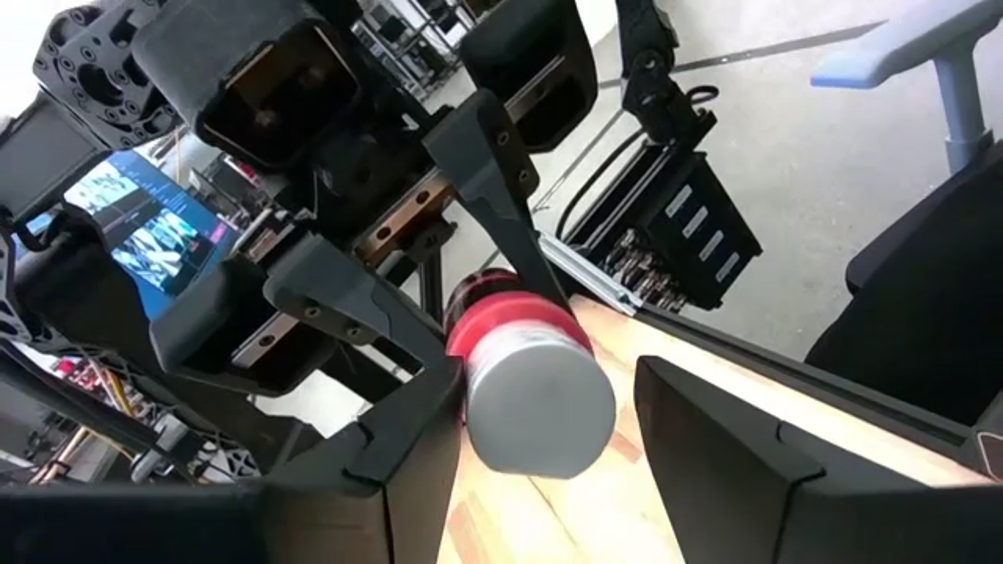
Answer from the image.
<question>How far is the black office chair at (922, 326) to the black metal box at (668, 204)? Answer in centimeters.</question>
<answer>27.9</answer>
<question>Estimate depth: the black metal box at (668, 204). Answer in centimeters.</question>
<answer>61.4</answer>
